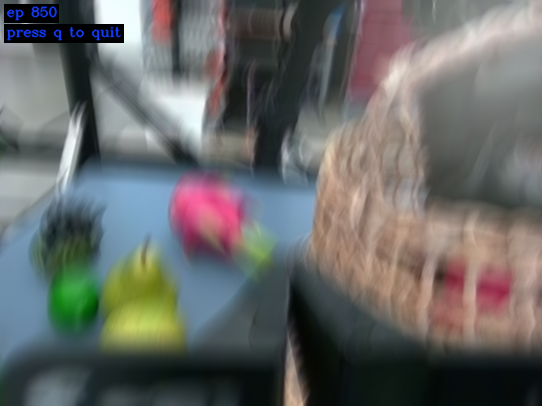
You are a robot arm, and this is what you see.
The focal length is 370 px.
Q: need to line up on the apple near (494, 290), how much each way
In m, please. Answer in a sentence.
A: Jog 0.125 metres right and 0.059 metres down.
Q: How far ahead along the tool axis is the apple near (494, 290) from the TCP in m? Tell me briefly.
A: Around 0.076 metres to go.
